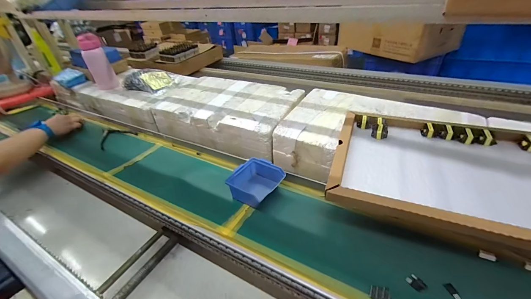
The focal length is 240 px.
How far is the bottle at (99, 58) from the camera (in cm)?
98.8
